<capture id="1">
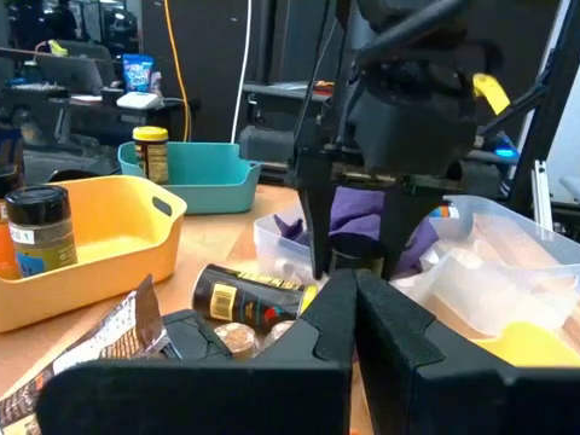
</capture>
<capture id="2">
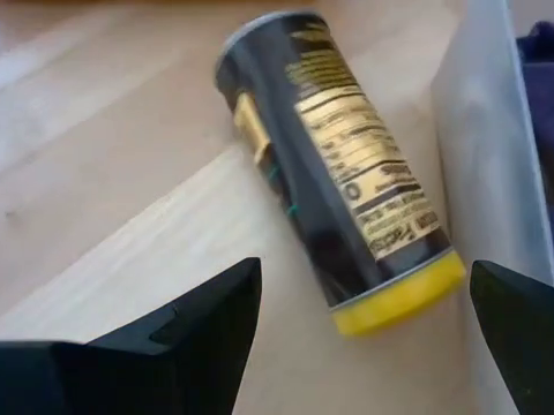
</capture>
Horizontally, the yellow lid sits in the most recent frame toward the right.
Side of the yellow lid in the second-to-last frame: left.
